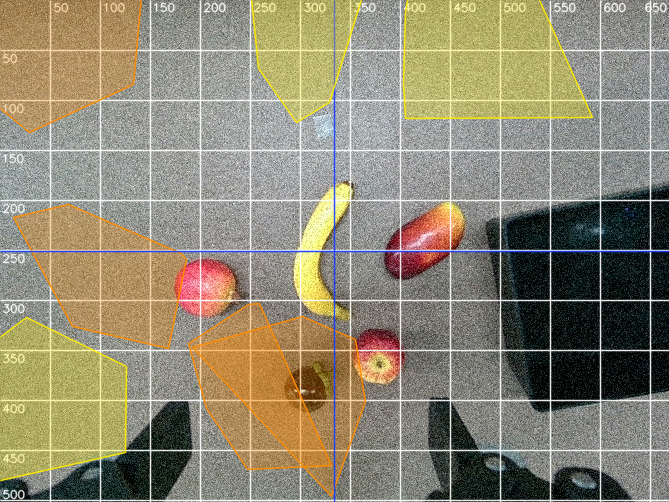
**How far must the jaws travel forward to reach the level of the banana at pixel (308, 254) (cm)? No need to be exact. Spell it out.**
thirty-eight centimetres

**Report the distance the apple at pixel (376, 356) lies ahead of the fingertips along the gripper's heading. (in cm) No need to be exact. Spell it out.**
thirty-four centimetres

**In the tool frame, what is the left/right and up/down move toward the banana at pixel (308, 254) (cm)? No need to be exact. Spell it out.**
left by three centimetres; up by three centimetres

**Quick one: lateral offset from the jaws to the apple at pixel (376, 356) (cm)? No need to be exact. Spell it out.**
right by six centimetres

